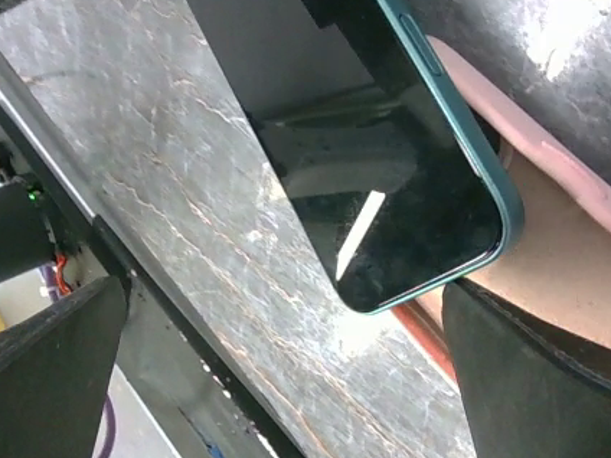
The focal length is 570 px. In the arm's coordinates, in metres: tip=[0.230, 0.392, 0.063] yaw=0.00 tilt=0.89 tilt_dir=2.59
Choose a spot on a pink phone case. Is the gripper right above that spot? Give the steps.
Pink phone case: at (607, 208)
Where the gripper would land: (358, 248)
Gap right in the picture ≈ 0.062 m
Gap up in the picture ≈ 0.032 m
Picture right, in the arm's axes = (cos(yaw), sin(yaw)) = (cos(0.00), sin(0.00)) = (1.000, 0.000)
Picture up, in the arm's axes = (-sin(yaw), cos(yaw)) = (0.000, 1.000)
Move = gap right × picture right + gap up × picture up = 0.062 × (1.000, 0.000) + 0.032 × (0.000, 1.000) = (0.062, 0.032) m
Target = tip + move = (0.230, 0.392) + (0.062, 0.032) = (0.292, 0.424) m
Distance to move = √(0.062² + 0.032²) = 0.070 m
Lined up (within 0.02 m)? 0.070 ≥ 0.02, so no
